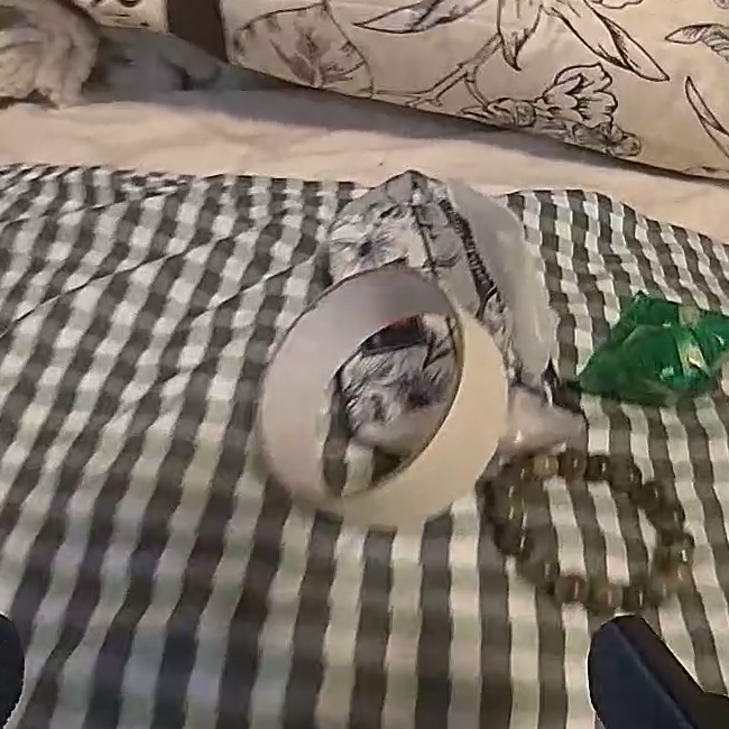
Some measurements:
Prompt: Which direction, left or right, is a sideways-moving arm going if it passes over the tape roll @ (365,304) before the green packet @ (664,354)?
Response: Right

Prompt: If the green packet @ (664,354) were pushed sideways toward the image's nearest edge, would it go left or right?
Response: Right

